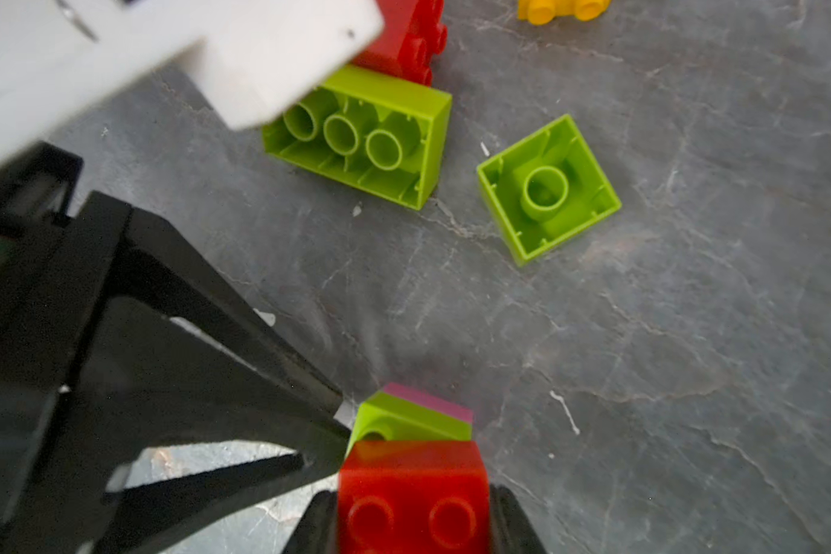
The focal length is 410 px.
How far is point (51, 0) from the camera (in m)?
0.050
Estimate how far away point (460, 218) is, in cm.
15.1
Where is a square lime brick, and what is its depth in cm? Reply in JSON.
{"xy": [549, 193], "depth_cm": 13.0}
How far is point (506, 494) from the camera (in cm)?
8.9
